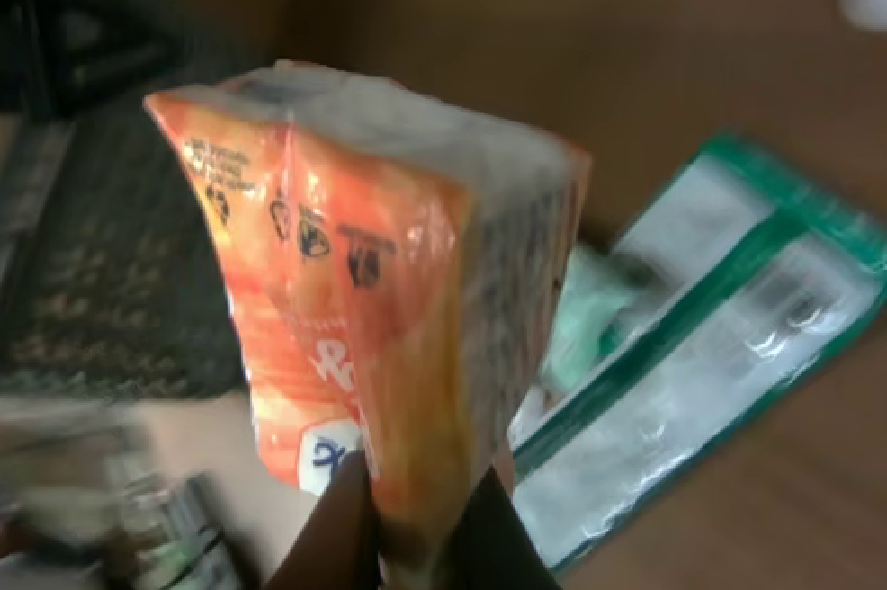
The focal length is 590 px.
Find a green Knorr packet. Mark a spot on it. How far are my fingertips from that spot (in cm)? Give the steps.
Where the fingertips would meet: at (405, 485), depth: about 9.5 cm
Green Knorr packet: at (769, 265), depth: about 31.6 cm
Forward = object depth - fingertip depth = 31.6 - 9.5 = 22.1 cm
Right of the fingertips: about 19.7 cm
Down from the fingertips: about -3.8 cm
Total distance = sqrt(forward^2 + right^2 + down^2) = sqrt(22.1^2 + 19.7^2 + (-3.8)^2) = 29.8 cm
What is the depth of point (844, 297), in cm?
29.0
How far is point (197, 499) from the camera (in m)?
0.648
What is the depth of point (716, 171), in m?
0.352
